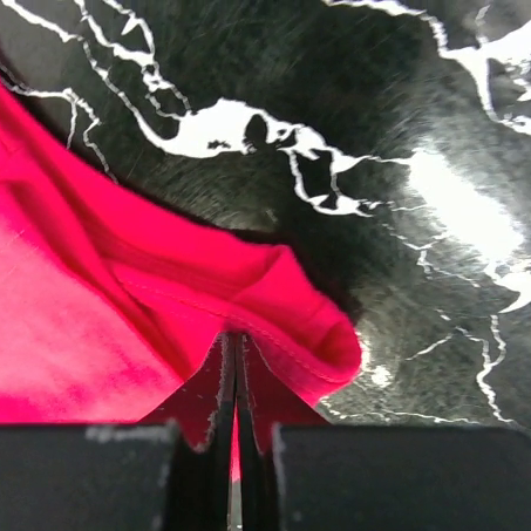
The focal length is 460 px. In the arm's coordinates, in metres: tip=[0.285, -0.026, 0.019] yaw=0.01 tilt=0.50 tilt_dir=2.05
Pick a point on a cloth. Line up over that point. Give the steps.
Cloth: at (31, 293)
Where the gripper would land: (242, 331)
Gap right in the image ≈ -0.071 m
Gap up in the image ≈ 0.013 m
Image right, in the arm's axes = (cos(yaw), sin(yaw)) = (cos(0.01), sin(0.01)) = (1.000, 0.010)
Image up, in the arm's axes = (-sin(yaw), cos(yaw)) = (-0.010, 1.000)
Move = gap right × image right + gap up × image up = -0.071 × (1.000, 0.010) + 0.013 × (-0.010, 1.000) = (-0.071, 0.012) m
Goal = tip + move = (0.285, -0.026) + (-0.071, 0.012) = (0.214, -0.014) m
Length of the move = √((-0.071)² + 0.012²) = 0.072 m
Lined up already (within 0.02 m)? 0.072 ≥ 0.02, so no
